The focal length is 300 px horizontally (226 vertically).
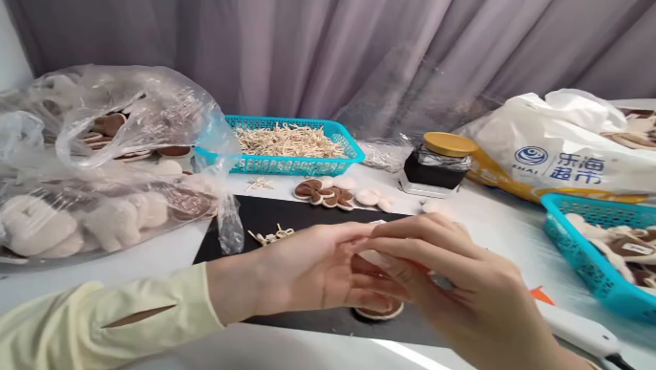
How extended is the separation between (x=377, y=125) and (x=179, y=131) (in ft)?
1.364

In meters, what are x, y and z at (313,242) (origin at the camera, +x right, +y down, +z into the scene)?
(-0.012, 0.053, 0.233)

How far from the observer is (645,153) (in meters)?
0.489

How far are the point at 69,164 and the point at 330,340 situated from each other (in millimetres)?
335

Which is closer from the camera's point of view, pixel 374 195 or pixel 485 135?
pixel 374 195

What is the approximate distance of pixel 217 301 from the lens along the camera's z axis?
211 millimetres

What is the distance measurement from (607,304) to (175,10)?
0.819 metres

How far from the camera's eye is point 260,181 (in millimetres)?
491

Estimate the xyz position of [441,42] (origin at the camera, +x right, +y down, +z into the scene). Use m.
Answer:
(0.196, -0.326, 0.526)

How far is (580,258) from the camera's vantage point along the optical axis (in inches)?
18.37

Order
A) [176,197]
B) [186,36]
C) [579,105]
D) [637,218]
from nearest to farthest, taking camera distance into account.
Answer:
[176,197] < [579,105] < [186,36] < [637,218]

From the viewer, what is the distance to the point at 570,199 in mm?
529

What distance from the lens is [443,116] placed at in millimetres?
536

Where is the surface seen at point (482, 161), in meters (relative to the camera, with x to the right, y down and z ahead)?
(0.259, -0.058, 0.584)

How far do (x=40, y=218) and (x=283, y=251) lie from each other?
26.9cm

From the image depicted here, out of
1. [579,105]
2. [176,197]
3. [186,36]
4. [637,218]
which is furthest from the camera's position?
[637,218]

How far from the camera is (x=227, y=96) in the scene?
590mm

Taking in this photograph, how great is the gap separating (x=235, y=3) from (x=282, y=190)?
17.14 inches

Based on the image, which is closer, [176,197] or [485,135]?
[176,197]

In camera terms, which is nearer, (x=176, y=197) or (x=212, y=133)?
(x=176, y=197)

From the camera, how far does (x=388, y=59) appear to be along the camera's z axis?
553mm

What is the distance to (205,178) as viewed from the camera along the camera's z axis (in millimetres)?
395

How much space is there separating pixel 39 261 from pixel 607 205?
72.3 cm
